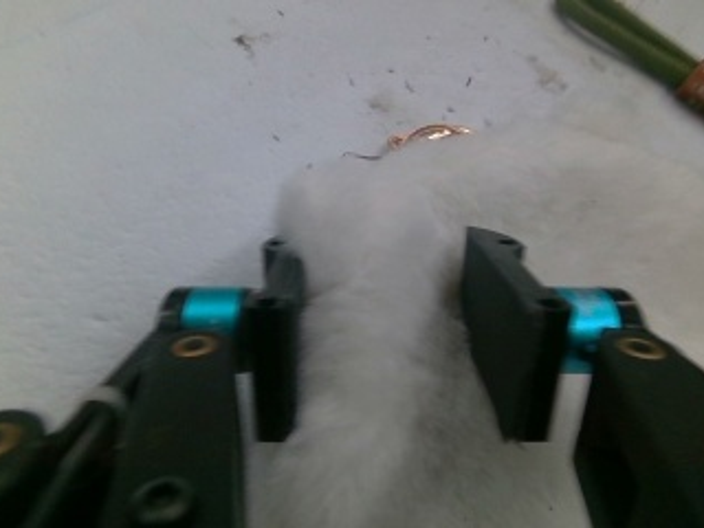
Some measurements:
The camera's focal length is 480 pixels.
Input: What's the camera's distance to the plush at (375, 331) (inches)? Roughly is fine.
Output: 4 inches
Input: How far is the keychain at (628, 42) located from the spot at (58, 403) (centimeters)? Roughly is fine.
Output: 24 centimeters
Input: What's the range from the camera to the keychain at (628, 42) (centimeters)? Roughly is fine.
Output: 20 centimeters
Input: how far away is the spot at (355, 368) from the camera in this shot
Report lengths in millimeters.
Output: 93 millimeters
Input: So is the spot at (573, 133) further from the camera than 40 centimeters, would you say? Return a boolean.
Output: false
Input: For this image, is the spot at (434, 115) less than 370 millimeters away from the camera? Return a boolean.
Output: true
